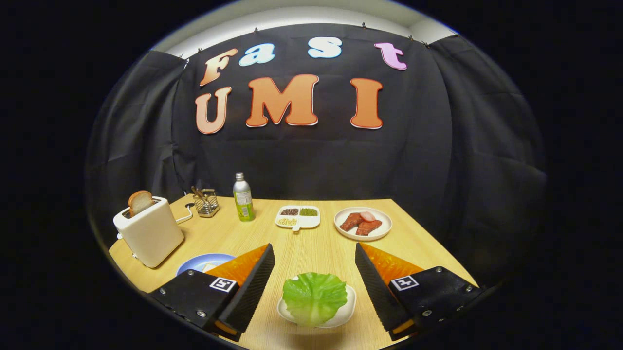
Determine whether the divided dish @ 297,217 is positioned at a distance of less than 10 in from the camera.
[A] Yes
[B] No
[B]
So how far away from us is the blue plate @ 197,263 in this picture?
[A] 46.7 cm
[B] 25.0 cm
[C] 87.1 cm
[B]
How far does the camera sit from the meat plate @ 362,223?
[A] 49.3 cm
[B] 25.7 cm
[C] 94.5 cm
[A]
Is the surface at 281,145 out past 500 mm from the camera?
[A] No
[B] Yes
[B]
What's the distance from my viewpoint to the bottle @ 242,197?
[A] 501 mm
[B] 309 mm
[A]
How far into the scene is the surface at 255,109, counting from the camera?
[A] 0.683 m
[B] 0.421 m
[A]
